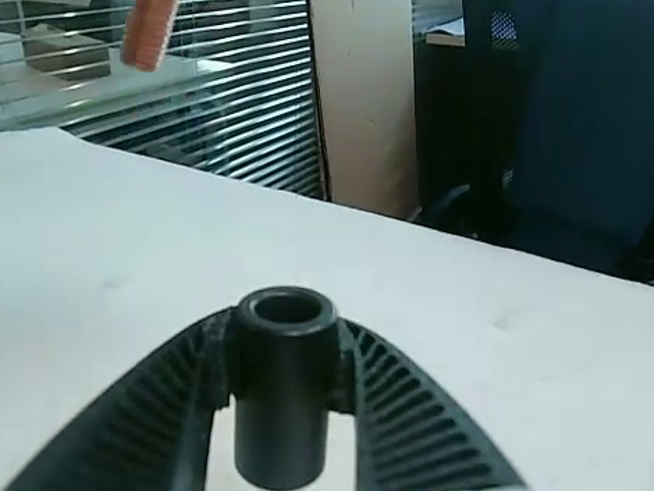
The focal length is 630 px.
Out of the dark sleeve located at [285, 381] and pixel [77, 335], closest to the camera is the dark sleeve located at [285, 381].
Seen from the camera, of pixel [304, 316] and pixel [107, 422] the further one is pixel [304, 316].
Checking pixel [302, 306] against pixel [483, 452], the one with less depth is pixel [483, 452].
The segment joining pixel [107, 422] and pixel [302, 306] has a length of 1.8 inches.
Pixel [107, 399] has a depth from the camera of 4.0 inches.
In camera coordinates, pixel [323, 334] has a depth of 4.7 inches.
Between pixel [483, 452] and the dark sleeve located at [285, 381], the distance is 1.6 inches.
